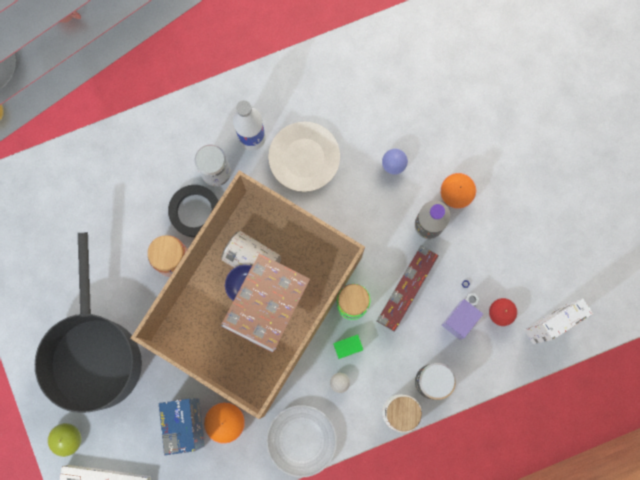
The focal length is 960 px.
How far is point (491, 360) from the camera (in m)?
2.057
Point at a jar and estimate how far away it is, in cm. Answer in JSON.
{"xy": [353, 301], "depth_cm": 196.1}
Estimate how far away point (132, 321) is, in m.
2.073
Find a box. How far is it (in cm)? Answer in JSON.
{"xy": [407, 288], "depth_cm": 204.3}
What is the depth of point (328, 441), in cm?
201.9
